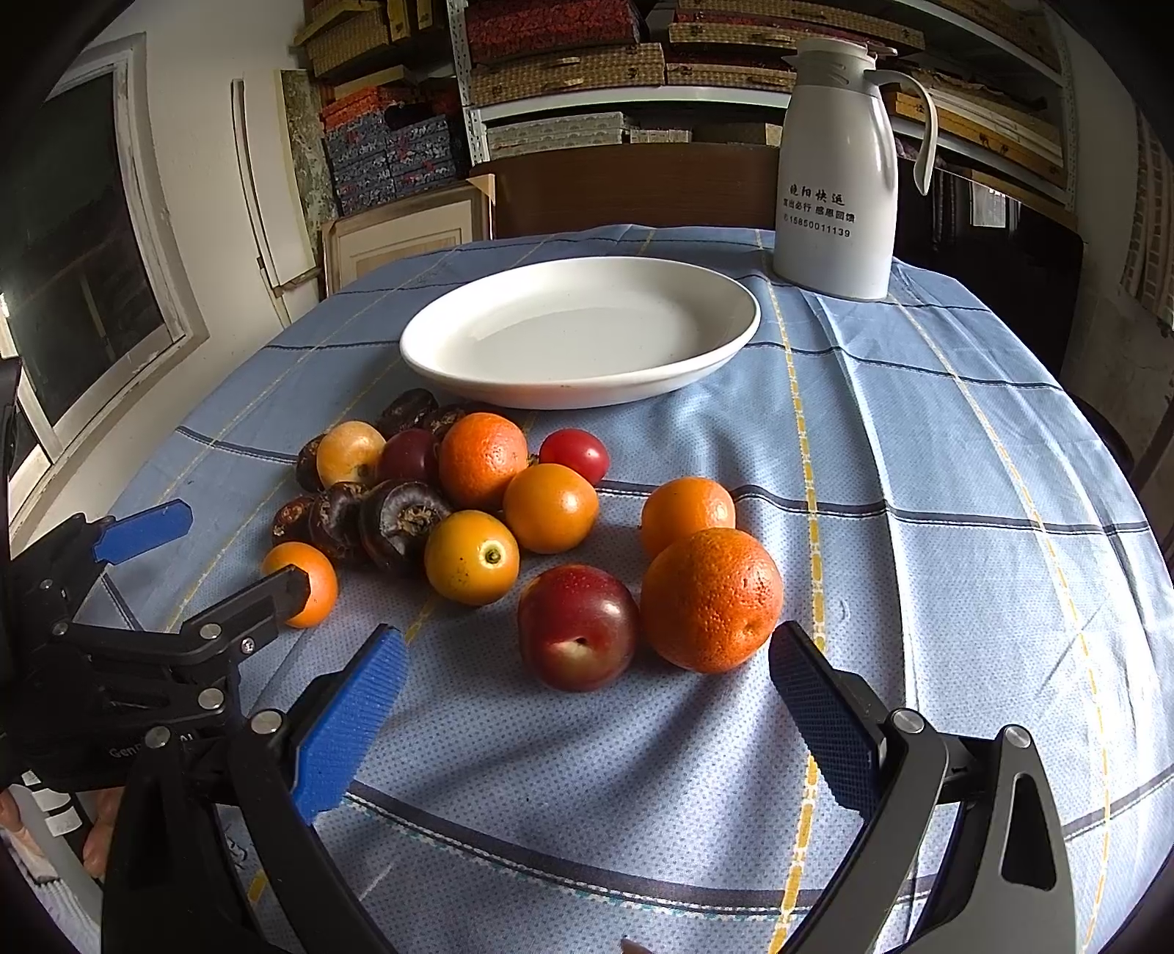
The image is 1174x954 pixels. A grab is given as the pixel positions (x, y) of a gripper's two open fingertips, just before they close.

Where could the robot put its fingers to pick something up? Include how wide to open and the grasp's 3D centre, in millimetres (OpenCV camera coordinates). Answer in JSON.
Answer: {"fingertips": [[639, 567], [664, 711]], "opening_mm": 56, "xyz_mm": [20, 45, 145]}

